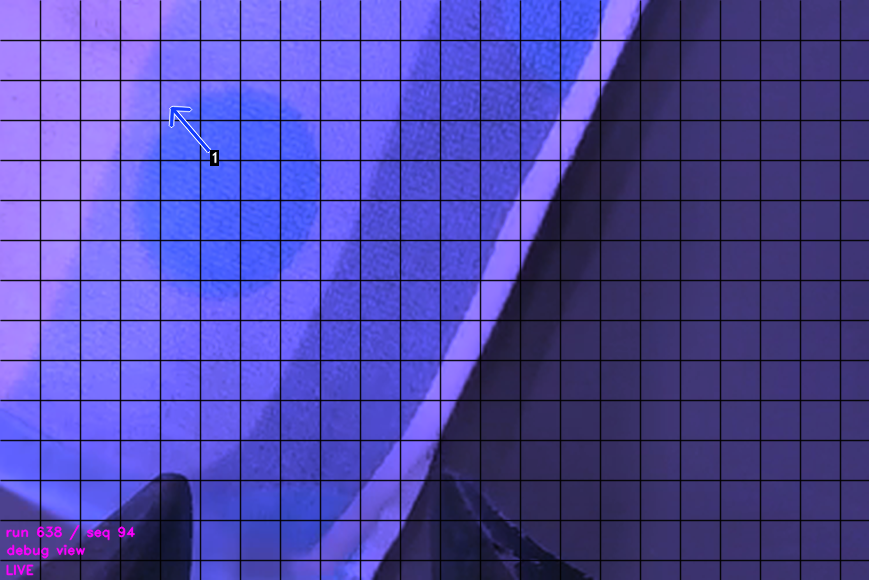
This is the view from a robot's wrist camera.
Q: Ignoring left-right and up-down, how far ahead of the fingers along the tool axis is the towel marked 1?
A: around 9.9 cm
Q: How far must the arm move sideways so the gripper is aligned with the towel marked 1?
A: left 3.3 cm
